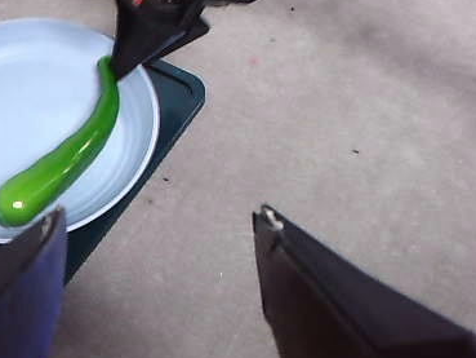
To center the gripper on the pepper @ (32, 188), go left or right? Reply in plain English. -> To center on the pepper @ (32, 188), the arm must translate left.
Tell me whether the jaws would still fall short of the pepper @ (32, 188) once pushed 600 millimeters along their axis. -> no
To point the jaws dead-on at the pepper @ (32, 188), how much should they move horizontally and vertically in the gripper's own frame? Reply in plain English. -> The sideways and vertical offset from the gripper's axis to the pepper @ (32, 188) is 96 millimeters to the left and 137 millimeters down.
